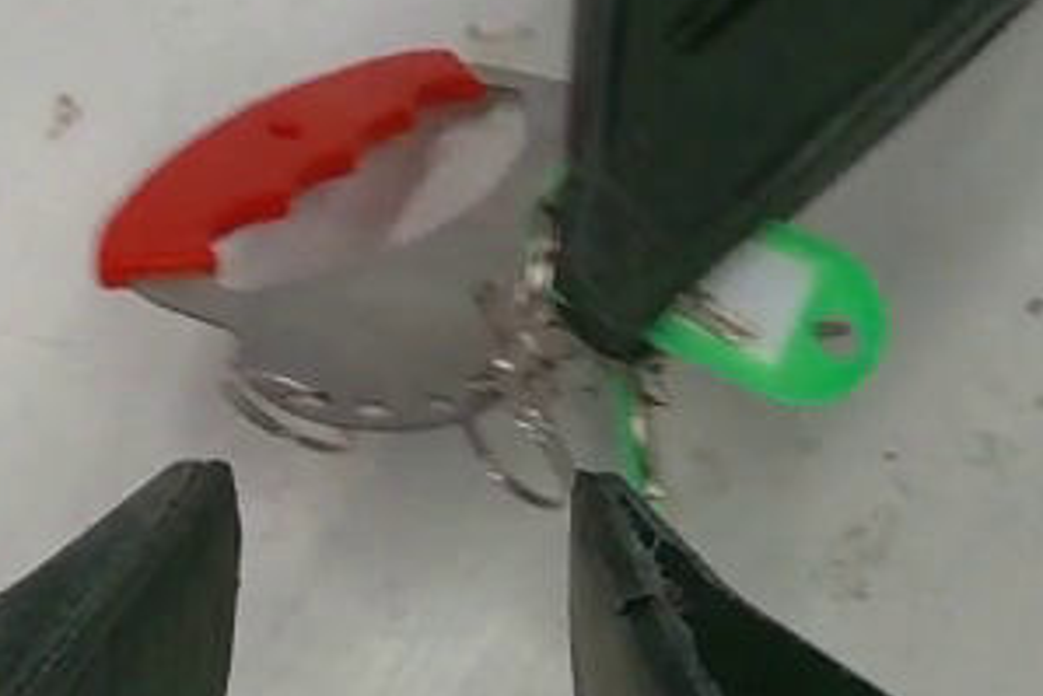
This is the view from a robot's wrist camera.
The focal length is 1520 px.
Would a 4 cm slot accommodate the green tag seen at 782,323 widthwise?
yes
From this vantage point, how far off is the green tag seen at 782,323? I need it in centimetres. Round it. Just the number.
19
